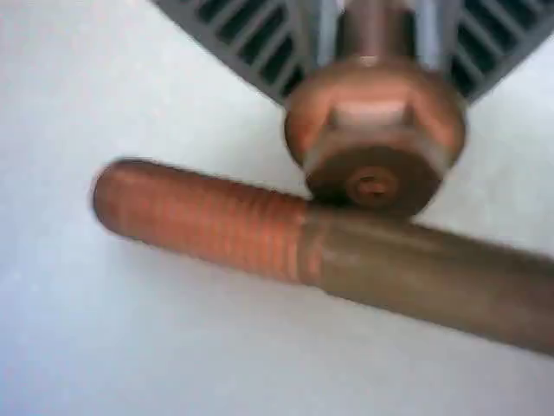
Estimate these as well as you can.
In this image, the depth of the spot at x=426, y=338 is roughly 0.136 meters.
The spot at x=258, y=289 sits 0.134 meters from the camera.
From the viewpoint of this photo, the spot at x=332, y=309 is 0.134 meters away.
The depth of the spot at x=14, y=221 is 0.130 meters.
